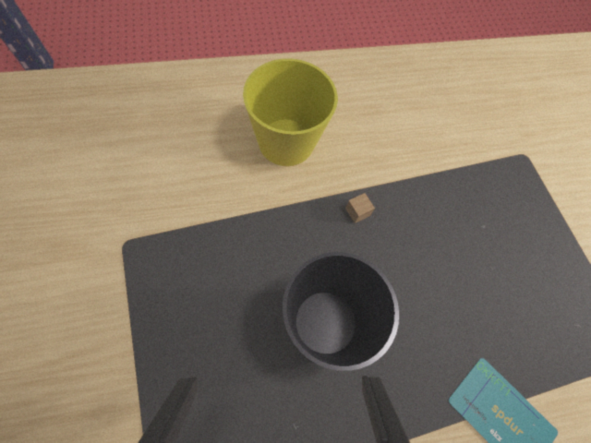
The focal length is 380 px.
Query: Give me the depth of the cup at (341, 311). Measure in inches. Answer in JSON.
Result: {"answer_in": 14.1}
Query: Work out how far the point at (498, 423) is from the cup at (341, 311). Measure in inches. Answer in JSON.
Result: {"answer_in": 6.5}
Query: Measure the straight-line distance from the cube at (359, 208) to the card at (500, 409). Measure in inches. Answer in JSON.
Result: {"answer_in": 8.7}
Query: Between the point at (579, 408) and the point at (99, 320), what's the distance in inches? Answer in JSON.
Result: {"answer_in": 17.5}
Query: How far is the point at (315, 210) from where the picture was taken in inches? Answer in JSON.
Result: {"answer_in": 15.8}
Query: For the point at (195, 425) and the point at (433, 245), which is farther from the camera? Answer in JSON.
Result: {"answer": "point at (433, 245)"}
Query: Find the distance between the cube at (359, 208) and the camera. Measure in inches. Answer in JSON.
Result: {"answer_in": 15.2}
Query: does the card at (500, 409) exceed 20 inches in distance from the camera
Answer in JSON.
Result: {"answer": false}
